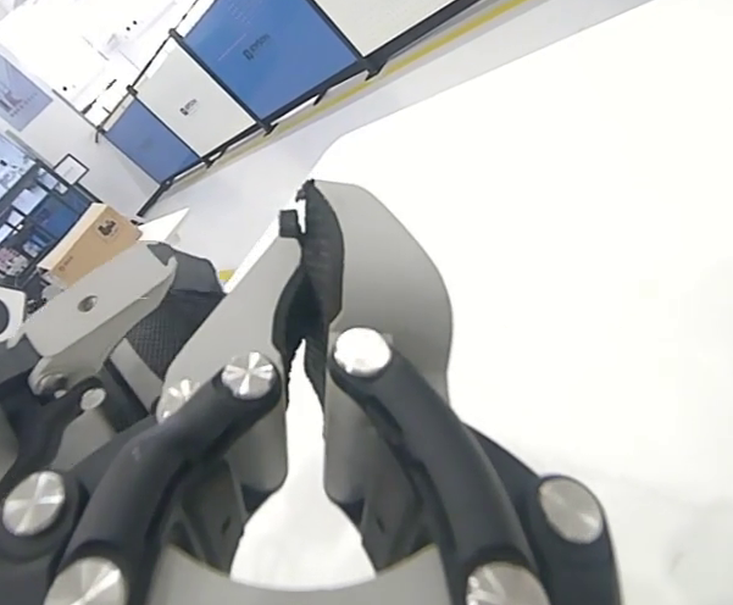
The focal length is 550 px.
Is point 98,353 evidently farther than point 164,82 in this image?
No

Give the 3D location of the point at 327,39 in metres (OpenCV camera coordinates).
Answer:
(-0.217, -1.446, 2.771)

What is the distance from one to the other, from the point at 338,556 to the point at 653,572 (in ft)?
0.522

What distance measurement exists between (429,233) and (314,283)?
32.9 cm

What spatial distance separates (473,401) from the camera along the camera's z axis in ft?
1.015

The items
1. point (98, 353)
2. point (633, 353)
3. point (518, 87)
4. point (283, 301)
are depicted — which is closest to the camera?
point (283, 301)

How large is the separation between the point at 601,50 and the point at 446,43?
2226 millimetres

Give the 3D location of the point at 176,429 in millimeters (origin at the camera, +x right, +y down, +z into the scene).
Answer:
(-27, 17, 78)

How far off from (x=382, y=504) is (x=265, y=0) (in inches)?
124.90

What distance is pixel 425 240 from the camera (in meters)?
0.427

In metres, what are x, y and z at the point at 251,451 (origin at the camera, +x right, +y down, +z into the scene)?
(-0.017, 0.021, 0.085)

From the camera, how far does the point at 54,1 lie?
4631mm

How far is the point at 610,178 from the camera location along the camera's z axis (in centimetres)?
32.8

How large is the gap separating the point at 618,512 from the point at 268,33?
3189 millimetres

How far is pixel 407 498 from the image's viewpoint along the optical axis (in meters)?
0.080

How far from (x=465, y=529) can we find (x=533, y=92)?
0.448 m

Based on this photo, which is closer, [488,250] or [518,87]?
[488,250]

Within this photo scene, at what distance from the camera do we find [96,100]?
14.521 feet

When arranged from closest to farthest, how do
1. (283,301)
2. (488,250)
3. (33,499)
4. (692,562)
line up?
1. (33,499)
2. (283,301)
3. (692,562)
4. (488,250)

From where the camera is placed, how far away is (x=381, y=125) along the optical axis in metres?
0.633

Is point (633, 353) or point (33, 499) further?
point (633, 353)

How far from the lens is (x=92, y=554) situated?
6.5 cm

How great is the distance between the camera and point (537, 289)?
0.321 m
